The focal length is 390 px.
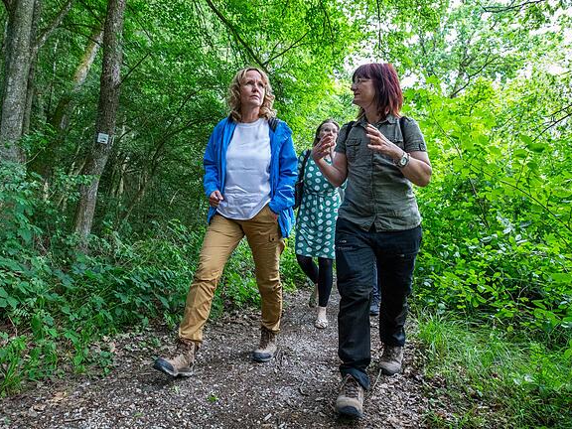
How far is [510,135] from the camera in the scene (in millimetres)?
6114

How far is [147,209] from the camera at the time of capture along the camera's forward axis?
807 cm

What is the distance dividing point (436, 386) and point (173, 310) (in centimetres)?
243

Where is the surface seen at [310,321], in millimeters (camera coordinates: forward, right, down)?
(4291, 259, 1181)

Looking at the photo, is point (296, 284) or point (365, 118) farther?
point (296, 284)

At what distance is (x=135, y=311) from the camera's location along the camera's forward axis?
354cm

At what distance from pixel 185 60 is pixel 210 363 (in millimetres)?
5216

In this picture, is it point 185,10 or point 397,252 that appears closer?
point 397,252

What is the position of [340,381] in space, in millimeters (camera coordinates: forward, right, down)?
(2859, 390, 1226)

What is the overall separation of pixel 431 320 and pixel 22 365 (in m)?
3.43

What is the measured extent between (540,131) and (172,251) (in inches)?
190

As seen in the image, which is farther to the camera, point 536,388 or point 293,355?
point 293,355

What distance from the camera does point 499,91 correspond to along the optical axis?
34.4 ft

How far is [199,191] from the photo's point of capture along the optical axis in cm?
787

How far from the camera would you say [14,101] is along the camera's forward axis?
12.9 ft

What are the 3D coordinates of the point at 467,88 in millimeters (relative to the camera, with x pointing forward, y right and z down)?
(8612, 3880, -2707)

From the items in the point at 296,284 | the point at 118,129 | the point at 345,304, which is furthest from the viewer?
the point at 118,129

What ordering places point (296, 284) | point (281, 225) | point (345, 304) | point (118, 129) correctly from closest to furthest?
1. point (345, 304)
2. point (281, 225)
3. point (296, 284)
4. point (118, 129)

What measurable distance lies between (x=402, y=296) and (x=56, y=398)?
2.36 m

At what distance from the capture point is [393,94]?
2.57 meters

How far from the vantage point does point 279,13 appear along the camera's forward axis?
6.82 metres

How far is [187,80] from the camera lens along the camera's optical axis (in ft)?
21.2

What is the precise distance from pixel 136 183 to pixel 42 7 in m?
3.76
